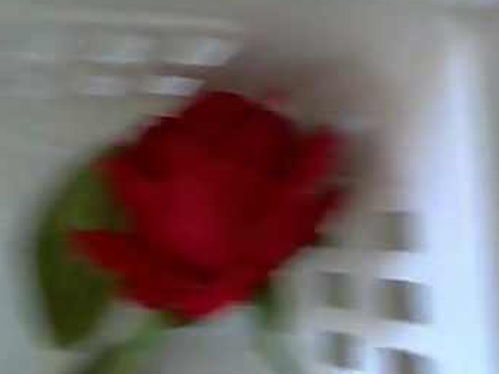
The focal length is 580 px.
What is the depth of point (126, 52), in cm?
17.7
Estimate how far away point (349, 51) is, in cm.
19.3
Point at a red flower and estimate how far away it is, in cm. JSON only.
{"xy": [208, 207], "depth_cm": 16.9}
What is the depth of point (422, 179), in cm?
19.3
